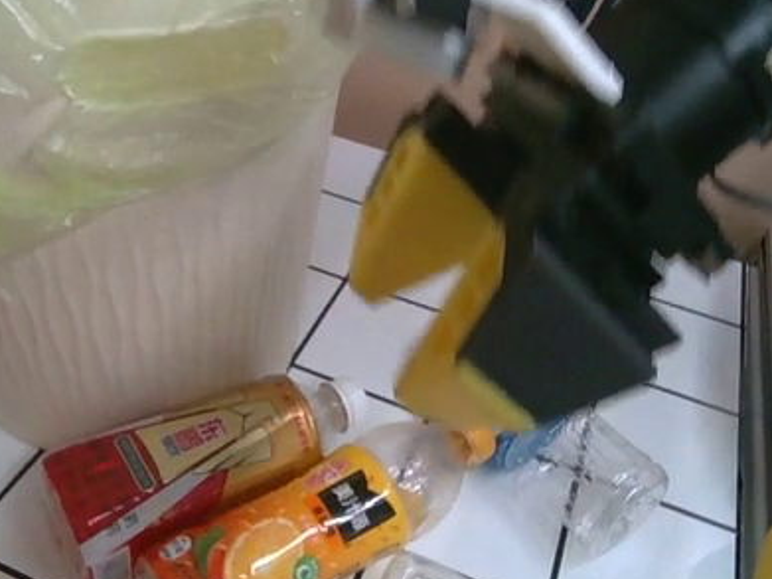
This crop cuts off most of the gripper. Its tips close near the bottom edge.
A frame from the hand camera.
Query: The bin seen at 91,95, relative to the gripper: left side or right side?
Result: left
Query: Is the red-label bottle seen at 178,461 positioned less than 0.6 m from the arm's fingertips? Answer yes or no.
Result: yes
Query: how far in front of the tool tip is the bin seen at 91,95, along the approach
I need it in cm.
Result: 21.8 cm
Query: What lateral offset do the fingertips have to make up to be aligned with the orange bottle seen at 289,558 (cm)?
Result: 3.7 cm left
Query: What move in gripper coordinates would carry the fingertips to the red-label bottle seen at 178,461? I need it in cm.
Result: 9.4 cm left; 18.3 cm down; 23.8 cm forward
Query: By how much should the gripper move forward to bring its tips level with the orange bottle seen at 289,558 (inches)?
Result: 7.9 in
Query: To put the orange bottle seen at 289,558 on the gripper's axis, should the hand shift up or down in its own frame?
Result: down
